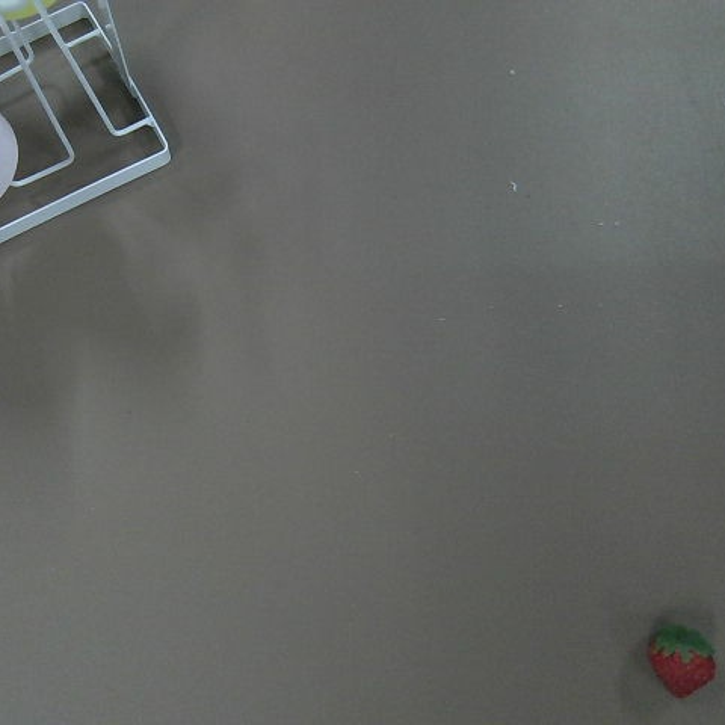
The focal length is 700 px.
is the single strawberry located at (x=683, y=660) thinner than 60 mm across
Yes.
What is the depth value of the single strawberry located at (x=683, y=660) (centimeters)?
Approximately 36.6 cm.
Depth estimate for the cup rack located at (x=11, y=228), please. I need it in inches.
Approximately 17.2 in.
